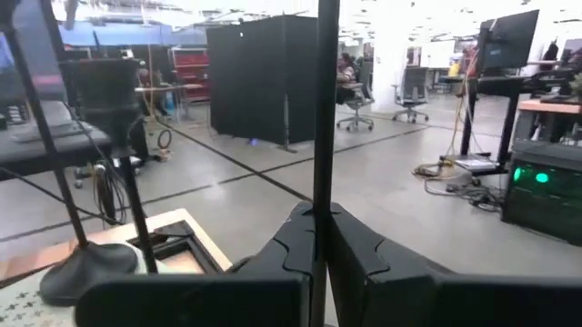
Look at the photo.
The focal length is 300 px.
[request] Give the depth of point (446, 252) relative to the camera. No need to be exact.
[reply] Looking through the camera, point (446, 252) is about 1.88 meters away.
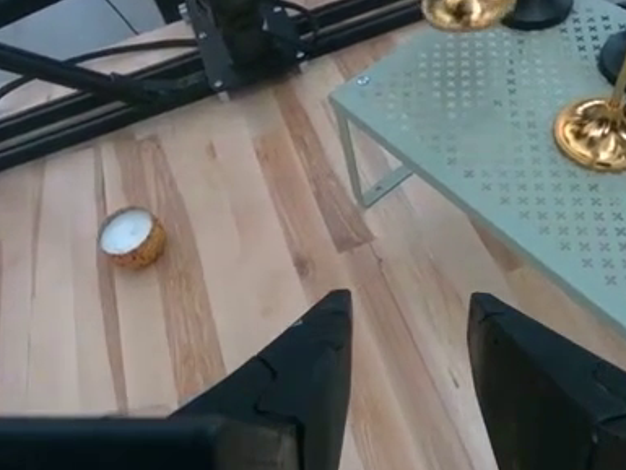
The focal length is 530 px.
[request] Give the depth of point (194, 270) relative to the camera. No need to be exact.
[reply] Looking through the camera, point (194, 270) is about 0.55 meters away.
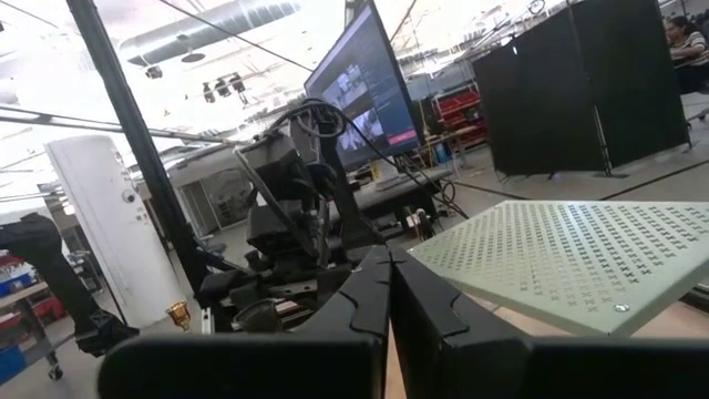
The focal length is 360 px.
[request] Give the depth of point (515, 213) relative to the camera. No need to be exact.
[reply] Looking through the camera, point (515, 213) is about 0.52 meters away.
